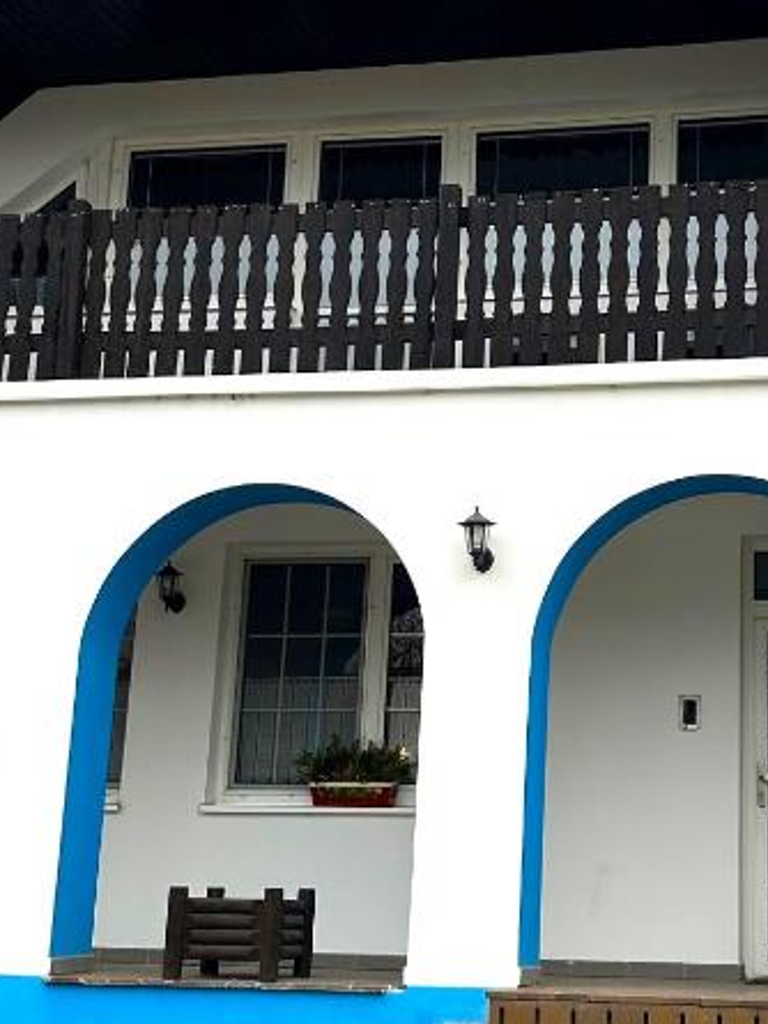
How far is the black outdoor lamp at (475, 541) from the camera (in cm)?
1053.1
